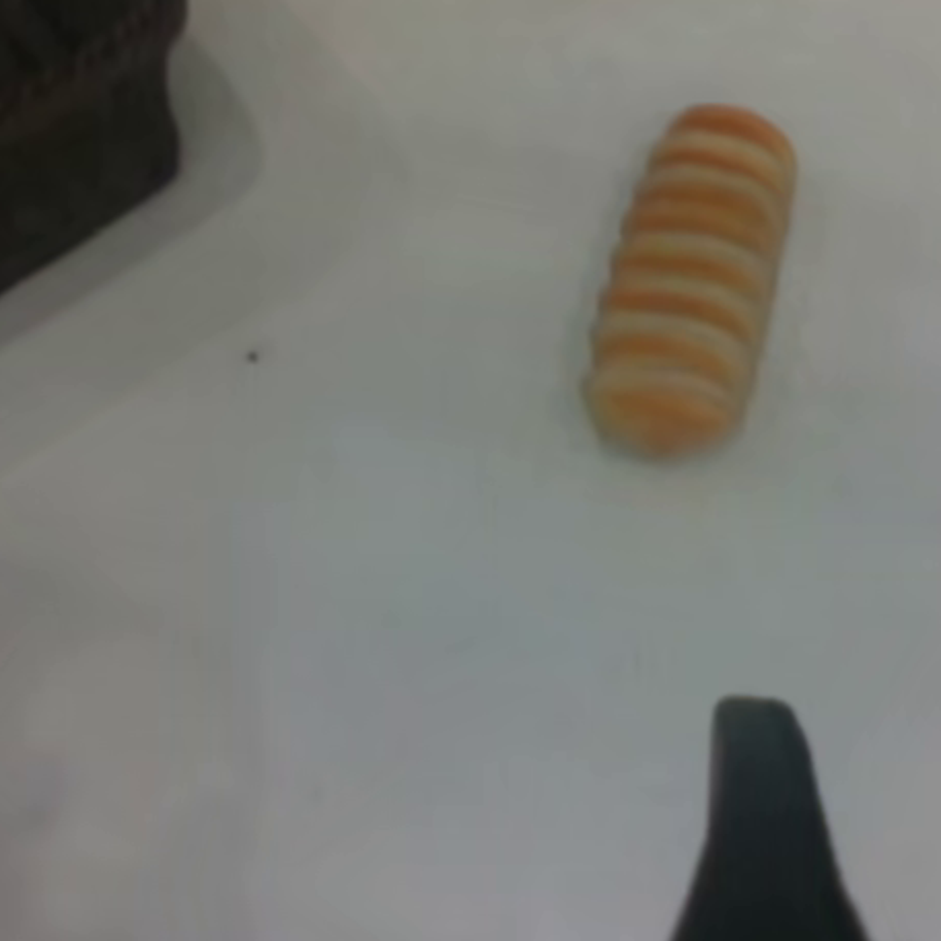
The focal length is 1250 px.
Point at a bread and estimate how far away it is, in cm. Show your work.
Pixel: (694, 281)
Edges: (648, 455), (735, 108)
Apparent span = √((735 − 648)² + (455 − 108)²) = 358 px
Actual span ≈ 14.2 cm
Depth = focal length × actual span ÷ apparent span = 1250 × 14.2 ÷ 358 = 49.6 cm
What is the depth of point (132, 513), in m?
0.481
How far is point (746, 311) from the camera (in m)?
0.463
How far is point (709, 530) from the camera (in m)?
0.467
